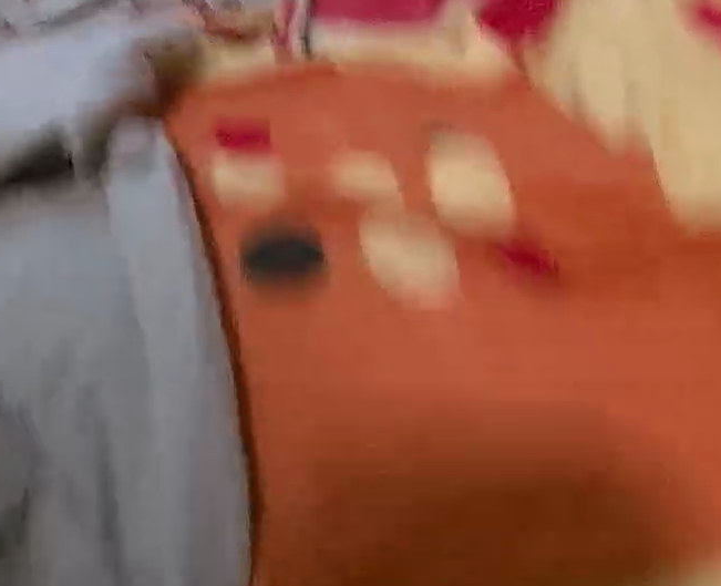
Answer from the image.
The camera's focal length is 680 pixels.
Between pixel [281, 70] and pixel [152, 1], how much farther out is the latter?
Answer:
0.130m
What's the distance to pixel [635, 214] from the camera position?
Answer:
0.236m
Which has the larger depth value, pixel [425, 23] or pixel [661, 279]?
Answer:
Pixel [425, 23]
